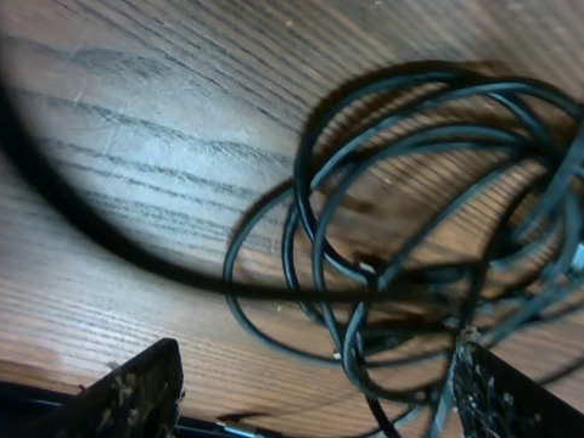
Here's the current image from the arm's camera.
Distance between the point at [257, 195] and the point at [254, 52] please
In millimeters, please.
51 mm
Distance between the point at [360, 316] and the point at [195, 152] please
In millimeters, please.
105 mm
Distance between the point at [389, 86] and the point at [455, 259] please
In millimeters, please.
89 mm
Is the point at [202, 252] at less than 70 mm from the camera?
No
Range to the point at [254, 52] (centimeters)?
11.7 cm
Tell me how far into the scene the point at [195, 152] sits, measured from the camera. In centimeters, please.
13.8 cm
